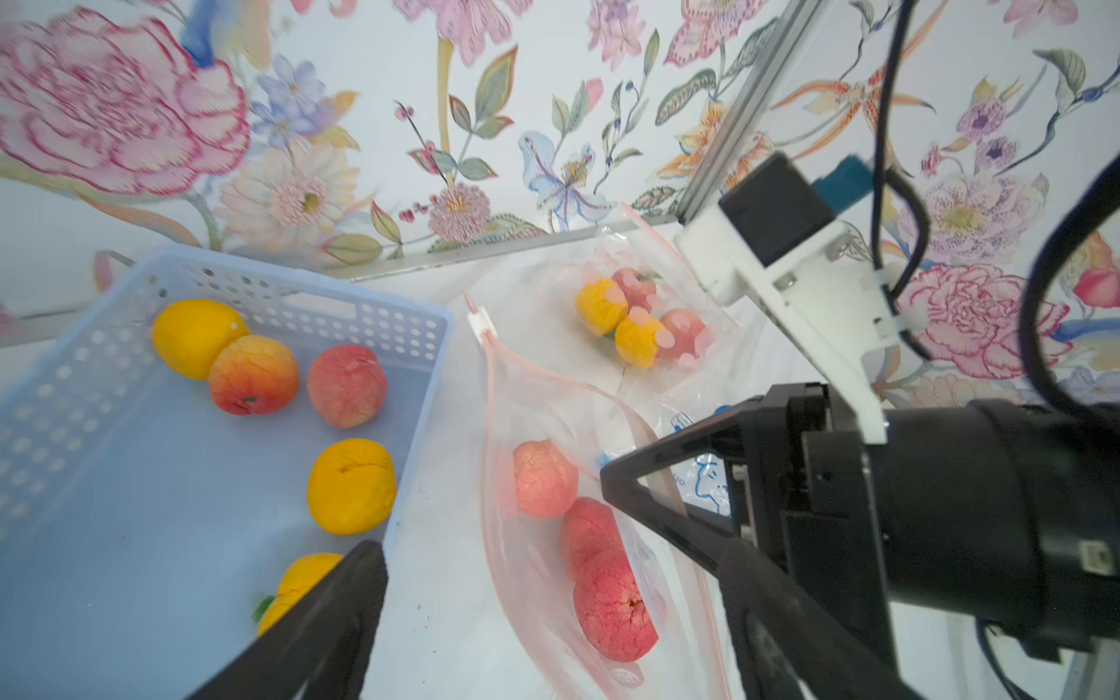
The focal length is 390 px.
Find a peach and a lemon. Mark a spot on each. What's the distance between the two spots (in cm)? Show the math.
Peach: pixel (347, 385), depth: about 33.2 cm
Lemon: pixel (196, 326), depth: about 31.9 cm
Gap across the image: about 12.5 cm
Depth gap = 33.2 - 31.9 = 1.3 cm
Total distance = sqrt(gap across the image^2 + depth gap^2) = sqrt(12.5^2 + 1.3^2) = 12.6 cm
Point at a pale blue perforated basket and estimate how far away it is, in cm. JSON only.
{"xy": [157, 523], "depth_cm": 28.7}
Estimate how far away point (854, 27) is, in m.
0.524
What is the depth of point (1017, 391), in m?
0.473
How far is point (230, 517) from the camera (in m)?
0.301
